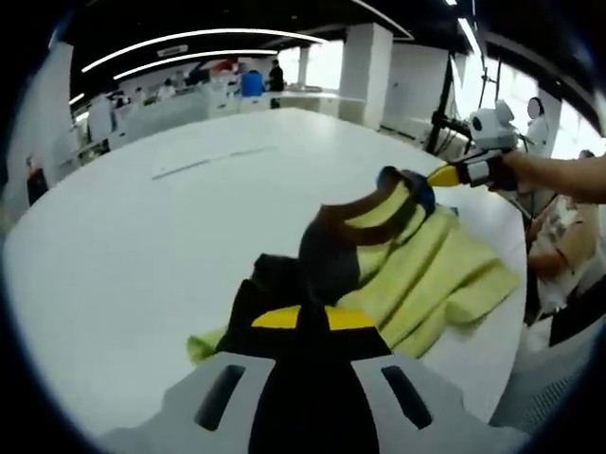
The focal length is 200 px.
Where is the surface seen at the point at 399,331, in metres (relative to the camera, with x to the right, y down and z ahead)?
(0.068, 0.084, 0.129)

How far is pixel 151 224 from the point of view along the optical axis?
8.13 inches

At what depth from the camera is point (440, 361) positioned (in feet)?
0.353

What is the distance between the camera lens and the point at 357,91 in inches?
136.31

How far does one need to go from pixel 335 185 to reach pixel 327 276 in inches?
7.16

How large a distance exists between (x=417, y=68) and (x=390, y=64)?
2.225ft

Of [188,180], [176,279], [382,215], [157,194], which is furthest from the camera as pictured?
[188,180]

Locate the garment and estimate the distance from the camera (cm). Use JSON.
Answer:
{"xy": [417, 274], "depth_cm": 17.0}

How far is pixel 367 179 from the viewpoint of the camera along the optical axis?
1.098 feet

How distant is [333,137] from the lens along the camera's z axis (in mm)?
534

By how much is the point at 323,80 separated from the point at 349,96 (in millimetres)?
1202

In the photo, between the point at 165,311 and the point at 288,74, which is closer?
the point at 165,311

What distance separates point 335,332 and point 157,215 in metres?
0.274

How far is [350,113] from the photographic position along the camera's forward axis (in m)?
3.718

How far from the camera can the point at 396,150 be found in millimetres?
501

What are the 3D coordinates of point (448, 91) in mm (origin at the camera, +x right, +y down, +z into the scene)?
(551, -531, 535)

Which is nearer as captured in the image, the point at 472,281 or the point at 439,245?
the point at 472,281

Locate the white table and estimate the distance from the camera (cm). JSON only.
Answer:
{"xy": [142, 235], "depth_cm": 18.9}

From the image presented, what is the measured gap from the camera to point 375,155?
44.5cm
